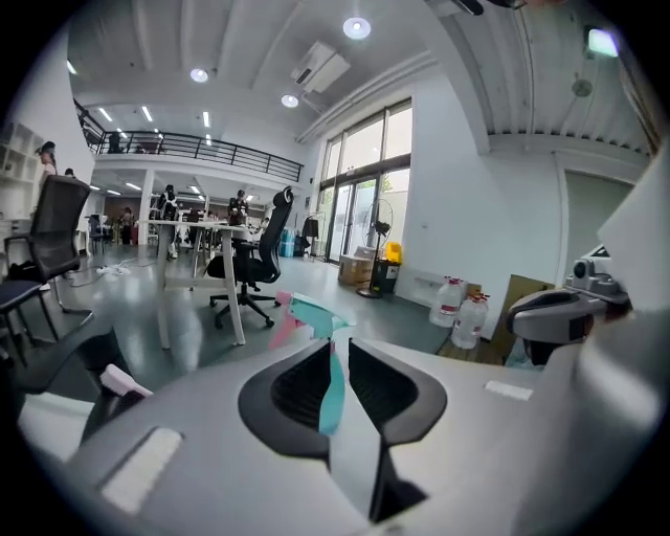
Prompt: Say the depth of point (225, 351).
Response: 76.4 cm

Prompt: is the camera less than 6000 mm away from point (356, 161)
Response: yes

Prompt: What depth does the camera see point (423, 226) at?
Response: 231.8 cm

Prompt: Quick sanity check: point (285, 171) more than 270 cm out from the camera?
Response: yes

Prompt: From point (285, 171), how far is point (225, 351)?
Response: 613.5 cm

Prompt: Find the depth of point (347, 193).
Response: 418.6 cm

